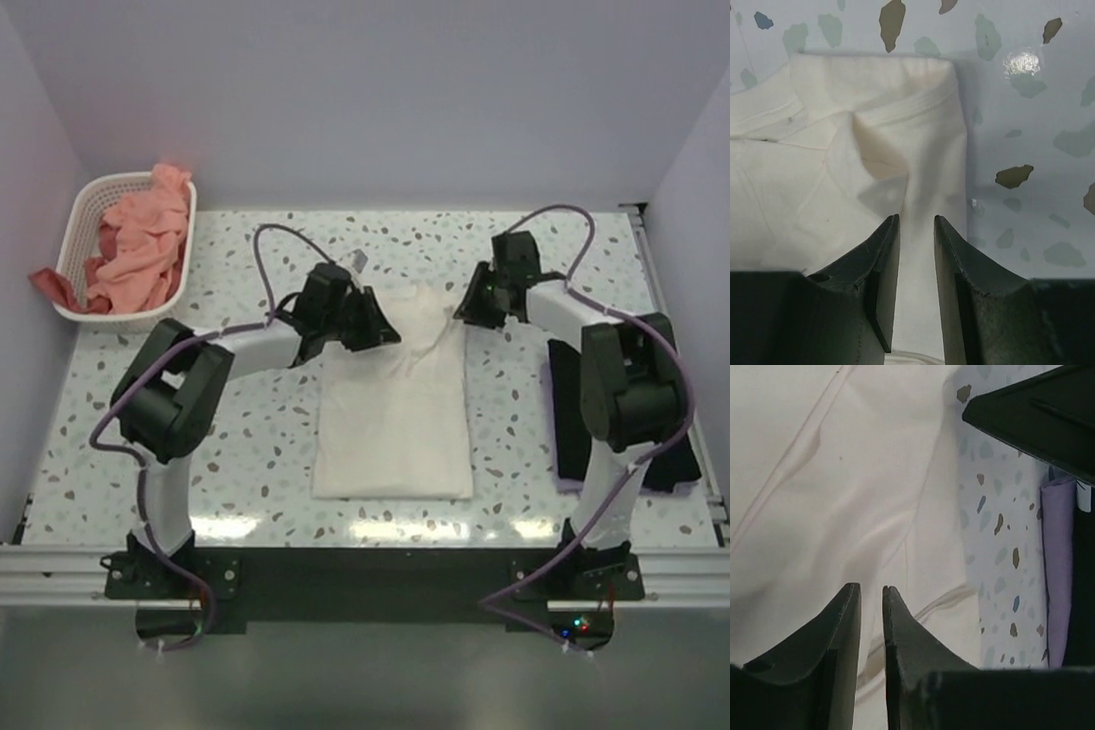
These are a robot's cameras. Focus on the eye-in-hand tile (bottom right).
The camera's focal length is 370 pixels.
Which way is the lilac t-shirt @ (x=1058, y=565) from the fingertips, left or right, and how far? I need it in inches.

7.0 to the right

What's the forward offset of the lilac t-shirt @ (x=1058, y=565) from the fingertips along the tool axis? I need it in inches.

5.4

